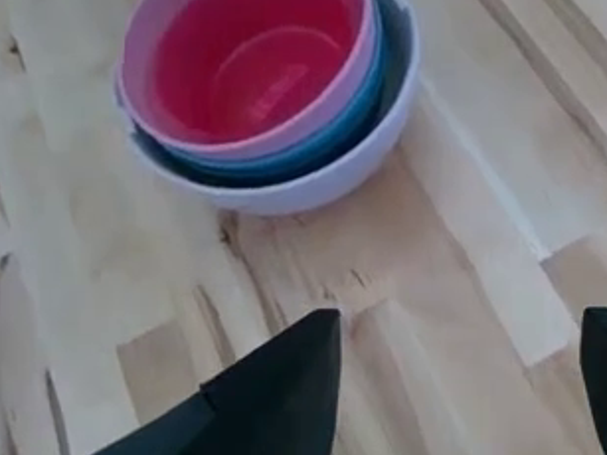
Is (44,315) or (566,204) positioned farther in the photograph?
(44,315)

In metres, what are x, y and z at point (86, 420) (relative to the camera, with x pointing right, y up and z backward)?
(-0.133, -0.120, -0.425)

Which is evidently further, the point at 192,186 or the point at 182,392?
the point at 182,392

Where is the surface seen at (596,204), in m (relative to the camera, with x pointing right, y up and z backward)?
(0.188, 0.015, -0.388)

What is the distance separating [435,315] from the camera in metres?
0.390

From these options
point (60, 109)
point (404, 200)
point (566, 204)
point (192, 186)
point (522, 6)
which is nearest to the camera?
point (192, 186)

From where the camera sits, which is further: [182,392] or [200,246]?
[200,246]

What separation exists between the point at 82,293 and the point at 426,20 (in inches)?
12.33

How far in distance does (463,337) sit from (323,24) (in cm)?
21.4

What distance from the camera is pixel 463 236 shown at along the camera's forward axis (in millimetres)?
404

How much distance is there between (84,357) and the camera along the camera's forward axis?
0.442m

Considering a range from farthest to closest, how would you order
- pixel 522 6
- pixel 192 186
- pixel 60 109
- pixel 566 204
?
pixel 60 109, pixel 522 6, pixel 566 204, pixel 192 186

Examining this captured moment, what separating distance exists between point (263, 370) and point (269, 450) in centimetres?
1.4

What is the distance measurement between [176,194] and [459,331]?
8.67 inches

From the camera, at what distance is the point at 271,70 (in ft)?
1.385

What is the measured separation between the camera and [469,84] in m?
0.445

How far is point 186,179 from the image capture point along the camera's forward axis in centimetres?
36.8

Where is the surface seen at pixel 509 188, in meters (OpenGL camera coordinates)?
(0.136, 0.026, -0.408)

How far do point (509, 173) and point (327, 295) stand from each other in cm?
14.5

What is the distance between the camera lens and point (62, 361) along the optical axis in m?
0.445

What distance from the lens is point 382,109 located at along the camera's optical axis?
367mm

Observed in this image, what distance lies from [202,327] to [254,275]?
46 millimetres

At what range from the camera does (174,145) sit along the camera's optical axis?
0.348m
